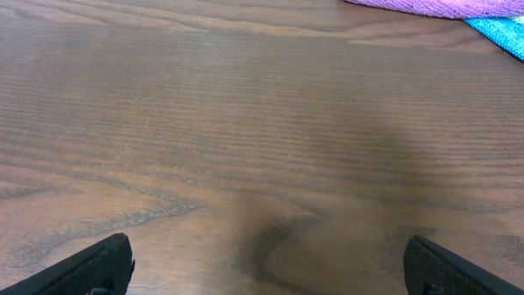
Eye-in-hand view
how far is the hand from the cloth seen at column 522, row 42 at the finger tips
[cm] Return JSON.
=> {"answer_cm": 33.8}
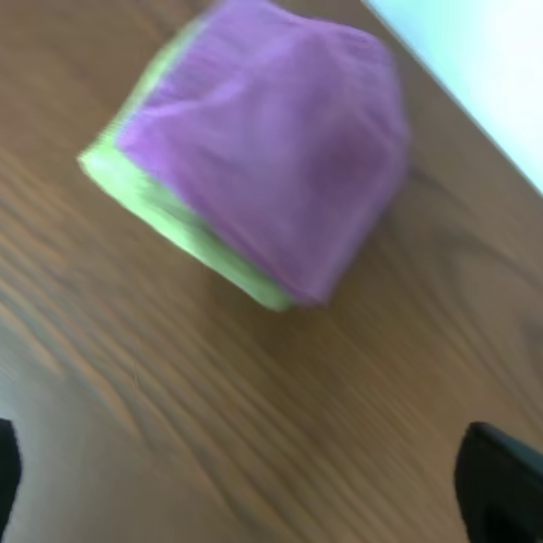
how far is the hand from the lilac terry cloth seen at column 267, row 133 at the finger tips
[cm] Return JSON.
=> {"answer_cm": 21.5}
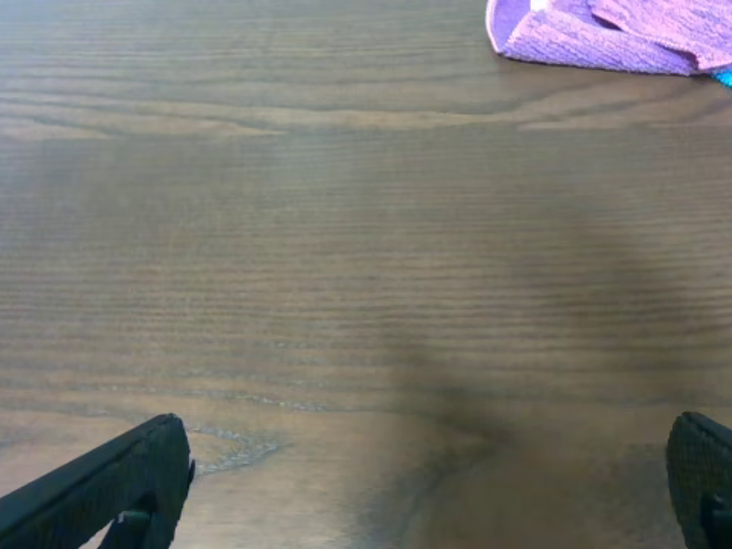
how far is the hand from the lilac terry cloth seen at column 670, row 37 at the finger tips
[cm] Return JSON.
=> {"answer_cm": 30.4}
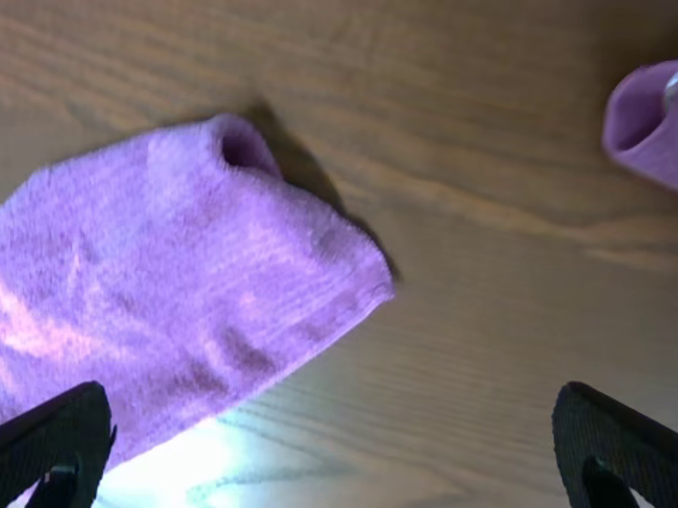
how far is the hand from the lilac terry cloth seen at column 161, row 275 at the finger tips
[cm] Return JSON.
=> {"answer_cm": 19.5}
